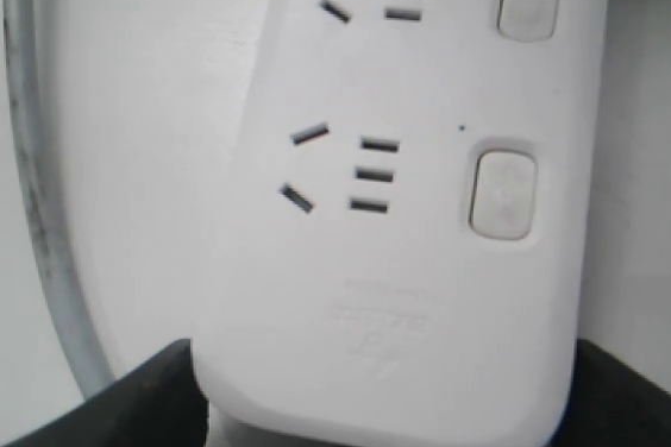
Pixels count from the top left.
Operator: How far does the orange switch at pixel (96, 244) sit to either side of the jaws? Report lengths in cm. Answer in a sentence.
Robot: I can't tell, because I don't see any orange switch.
